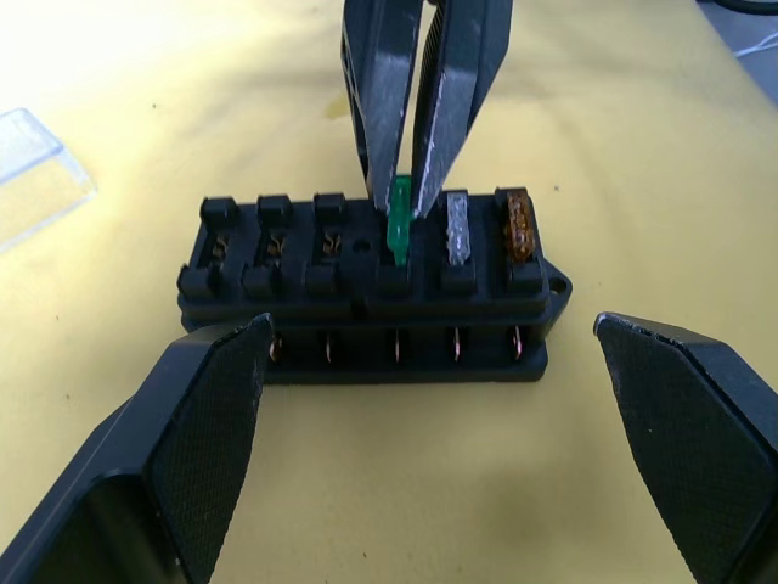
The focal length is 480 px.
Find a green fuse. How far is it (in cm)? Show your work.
Position in the image: (399, 224)
Edges: (395, 263), (403, 174)
Apparent span = √((403 - 395)² + (263 - 174)²) = 89 px
Real span ≈ 2.0 cm
Depth = focal length · real span / apparent span = 480 · 2.0 / 89 = 10.8 cm
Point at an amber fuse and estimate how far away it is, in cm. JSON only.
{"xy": [518, 226], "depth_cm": 11.3}
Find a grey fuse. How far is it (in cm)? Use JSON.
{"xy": [458, 226], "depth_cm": 11.3}
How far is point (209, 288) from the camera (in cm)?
11.5
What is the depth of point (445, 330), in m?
0.12
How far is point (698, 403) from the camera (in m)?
0.07
